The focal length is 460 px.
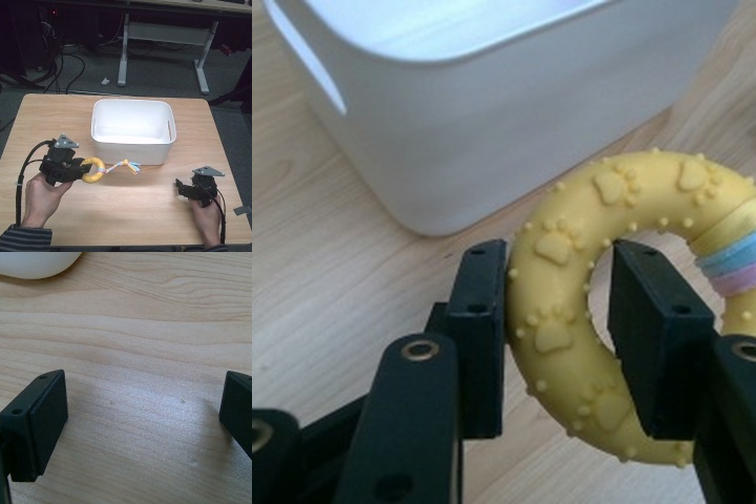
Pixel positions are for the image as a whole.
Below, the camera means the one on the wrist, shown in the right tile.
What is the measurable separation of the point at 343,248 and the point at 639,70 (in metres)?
0.20

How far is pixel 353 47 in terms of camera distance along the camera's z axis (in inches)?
5.92

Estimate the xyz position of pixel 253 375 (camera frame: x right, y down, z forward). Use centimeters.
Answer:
(-13.2, 6.5, 24.2)

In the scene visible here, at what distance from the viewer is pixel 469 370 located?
2.99 inches

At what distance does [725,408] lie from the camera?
0.06m

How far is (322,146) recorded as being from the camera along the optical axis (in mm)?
308

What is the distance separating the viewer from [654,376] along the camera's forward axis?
0.08 m

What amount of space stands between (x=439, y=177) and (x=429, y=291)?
0.08m

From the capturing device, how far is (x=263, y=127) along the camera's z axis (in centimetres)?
31.0

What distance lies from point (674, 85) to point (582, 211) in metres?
0.26

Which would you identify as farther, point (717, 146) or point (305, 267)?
point (717, 146)

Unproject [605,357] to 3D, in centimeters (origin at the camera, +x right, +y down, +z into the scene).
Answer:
(2.1, 2.1, 9.1)

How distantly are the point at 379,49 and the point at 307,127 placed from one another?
0.624 feet

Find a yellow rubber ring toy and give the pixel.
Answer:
(595,316)

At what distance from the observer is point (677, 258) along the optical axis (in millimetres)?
289

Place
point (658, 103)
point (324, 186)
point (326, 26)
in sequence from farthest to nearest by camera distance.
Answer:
point (658, 103)
point (324, 186)
point (326, 26)

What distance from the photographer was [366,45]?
149mm

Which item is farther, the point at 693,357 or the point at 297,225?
the point at 297,225

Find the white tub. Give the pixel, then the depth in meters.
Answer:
(490, 95), 0.179 meters
